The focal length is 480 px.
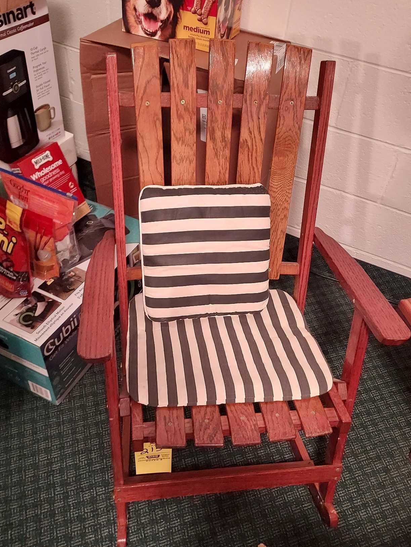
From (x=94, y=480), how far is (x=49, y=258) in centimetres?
67

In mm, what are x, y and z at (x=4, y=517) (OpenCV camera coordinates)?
(-521, 633, 1223)

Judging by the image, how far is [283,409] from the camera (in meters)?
1.04

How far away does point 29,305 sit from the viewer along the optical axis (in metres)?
1.42

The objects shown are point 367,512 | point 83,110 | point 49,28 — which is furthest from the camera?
point 83,110

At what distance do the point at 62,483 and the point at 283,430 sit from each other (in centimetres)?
68

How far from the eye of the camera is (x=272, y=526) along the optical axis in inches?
49.0

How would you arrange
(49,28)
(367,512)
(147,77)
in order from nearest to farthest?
(147,77) < (367,512) < (49,28)

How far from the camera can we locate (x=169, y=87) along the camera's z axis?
4.95 feet

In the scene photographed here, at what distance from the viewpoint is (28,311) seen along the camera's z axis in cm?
141

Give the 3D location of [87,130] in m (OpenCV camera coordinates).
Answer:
(-0.36, -0.44, 1.50)

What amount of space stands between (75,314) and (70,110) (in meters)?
1.00

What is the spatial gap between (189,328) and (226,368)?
0.16m

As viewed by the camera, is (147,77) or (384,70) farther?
(384,70)

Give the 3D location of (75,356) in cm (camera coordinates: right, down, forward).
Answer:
(-41, 26, 150)

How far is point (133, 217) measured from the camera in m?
1.81

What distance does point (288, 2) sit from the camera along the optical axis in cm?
146

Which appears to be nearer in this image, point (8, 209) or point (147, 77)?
point (147, 77)

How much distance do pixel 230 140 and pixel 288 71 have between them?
350 millimetres

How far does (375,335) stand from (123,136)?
102cm

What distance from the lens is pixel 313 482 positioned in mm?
1180

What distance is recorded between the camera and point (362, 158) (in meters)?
1.63
